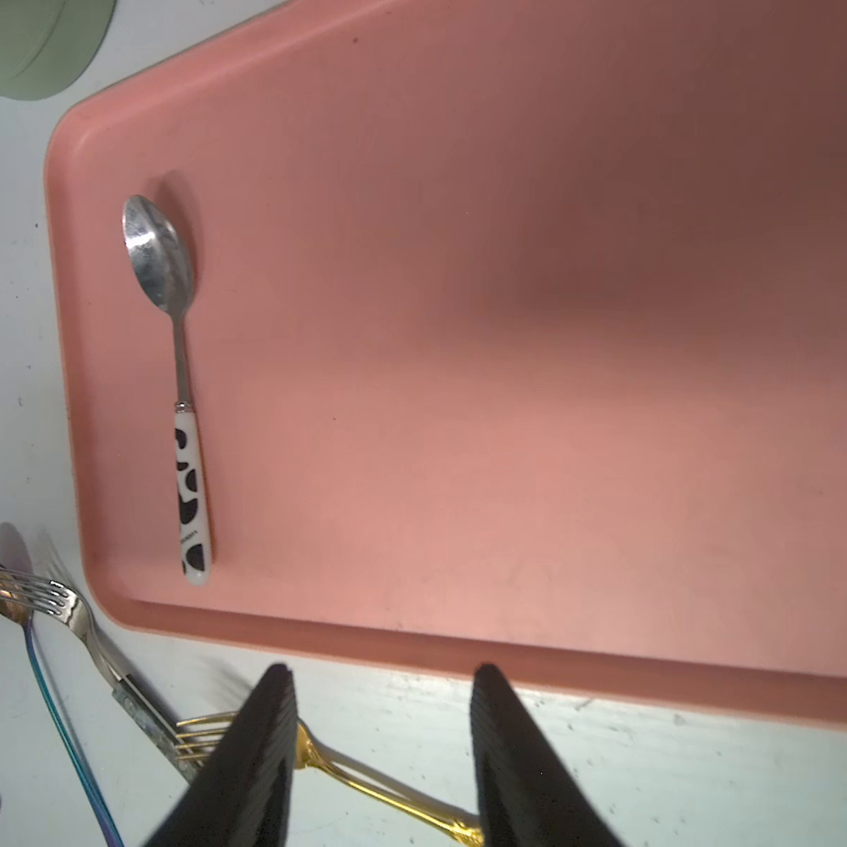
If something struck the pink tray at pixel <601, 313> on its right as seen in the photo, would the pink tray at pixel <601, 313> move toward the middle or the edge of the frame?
the middle
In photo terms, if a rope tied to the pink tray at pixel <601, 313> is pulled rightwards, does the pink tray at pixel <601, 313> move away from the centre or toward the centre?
away from the centre
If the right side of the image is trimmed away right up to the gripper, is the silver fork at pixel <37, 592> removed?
no
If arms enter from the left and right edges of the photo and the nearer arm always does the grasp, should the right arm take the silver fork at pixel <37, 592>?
no
